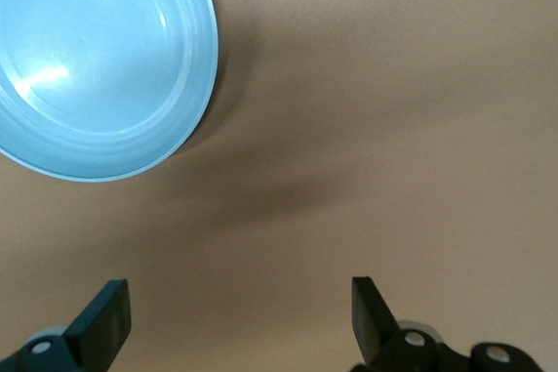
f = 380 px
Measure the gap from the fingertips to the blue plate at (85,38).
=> 199 millimetres.
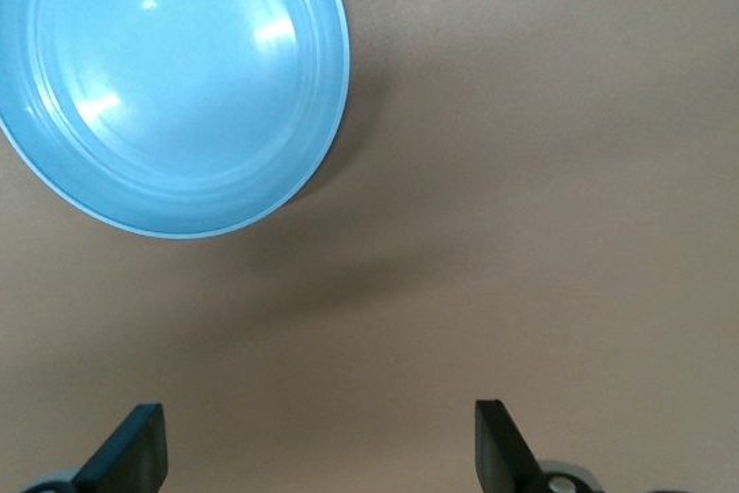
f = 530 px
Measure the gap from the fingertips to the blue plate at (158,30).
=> 222 millimetres.
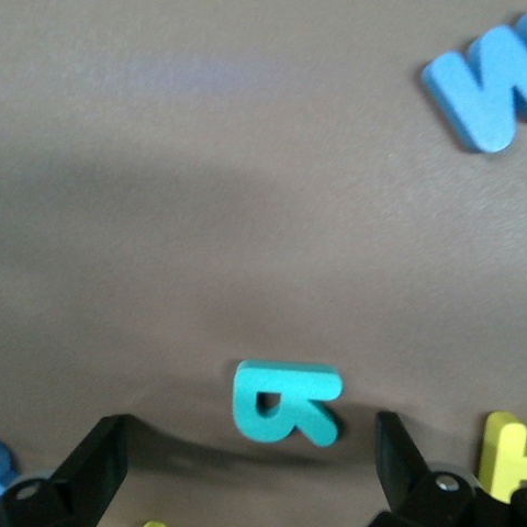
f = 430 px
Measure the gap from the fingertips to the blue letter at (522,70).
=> 146 millimetres.
